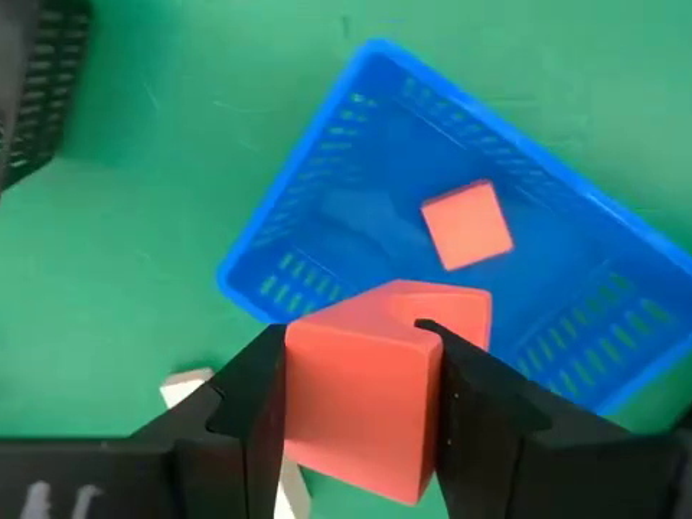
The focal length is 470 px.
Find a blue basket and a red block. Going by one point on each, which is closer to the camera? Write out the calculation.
Blue basket: at (609, 302), depth ~ 21.0 cm
Red block: at (362, 358), depth ~ 9.2 cm
Depths: 9.2 < 21.0
Closer: red block
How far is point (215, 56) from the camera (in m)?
0.222
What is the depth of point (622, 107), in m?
0.191
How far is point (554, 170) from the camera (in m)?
0.149
